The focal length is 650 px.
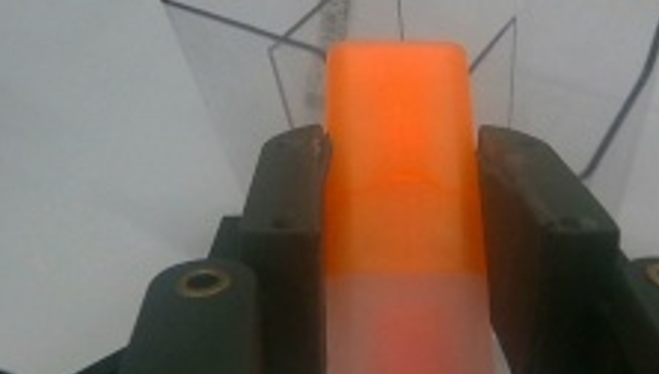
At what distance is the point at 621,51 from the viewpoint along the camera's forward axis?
6.55 inches

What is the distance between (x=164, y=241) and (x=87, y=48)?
0.159 metres

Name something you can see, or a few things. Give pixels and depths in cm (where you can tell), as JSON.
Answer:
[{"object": "clear plastic organizer", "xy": [425, 22]}, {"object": "orange highlighter", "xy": [399, 173], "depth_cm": 9.8}]

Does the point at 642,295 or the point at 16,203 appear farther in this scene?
the point at 16,203

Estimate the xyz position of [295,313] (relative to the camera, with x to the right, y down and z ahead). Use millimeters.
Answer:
(-4, 15, 78)

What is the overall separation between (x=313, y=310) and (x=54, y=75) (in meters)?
0.317

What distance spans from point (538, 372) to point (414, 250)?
24 millimetres

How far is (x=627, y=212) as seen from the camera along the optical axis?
0.232m

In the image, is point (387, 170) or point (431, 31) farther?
point (431, 31)

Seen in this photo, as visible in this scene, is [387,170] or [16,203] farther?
[16,203]

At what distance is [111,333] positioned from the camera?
0.766 feet

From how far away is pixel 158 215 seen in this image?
0.882ft

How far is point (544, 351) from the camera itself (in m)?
0.079

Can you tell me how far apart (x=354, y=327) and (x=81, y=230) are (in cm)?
20.9

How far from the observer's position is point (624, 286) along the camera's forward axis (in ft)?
0.231

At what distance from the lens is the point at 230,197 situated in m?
0.269

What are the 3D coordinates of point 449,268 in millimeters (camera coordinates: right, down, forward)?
(17, 12, 92)

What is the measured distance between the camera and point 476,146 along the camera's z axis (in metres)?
0.102
